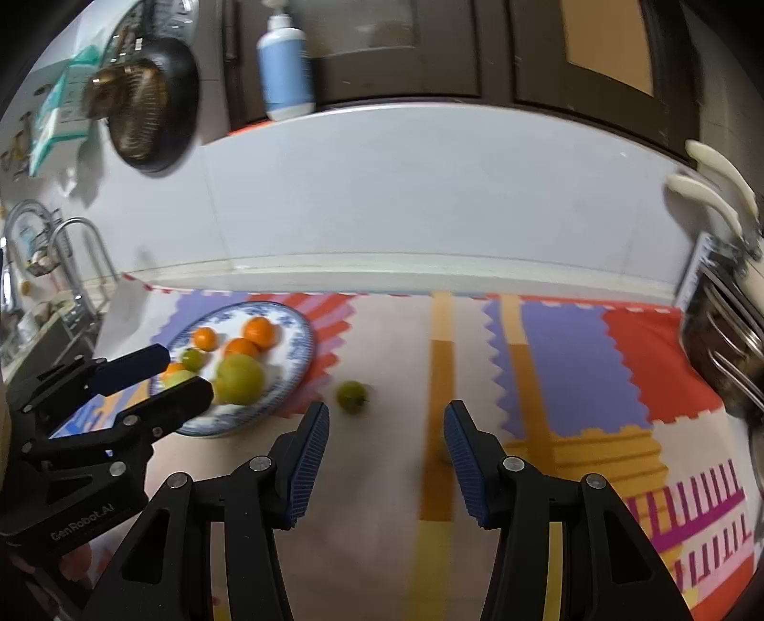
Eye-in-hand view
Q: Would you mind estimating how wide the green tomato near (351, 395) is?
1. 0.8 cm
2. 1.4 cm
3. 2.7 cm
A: 3
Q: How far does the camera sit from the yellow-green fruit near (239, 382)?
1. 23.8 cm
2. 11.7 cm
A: 1
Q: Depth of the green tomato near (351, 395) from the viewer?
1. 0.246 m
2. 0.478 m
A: 1
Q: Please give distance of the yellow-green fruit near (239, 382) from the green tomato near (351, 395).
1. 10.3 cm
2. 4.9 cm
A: 1
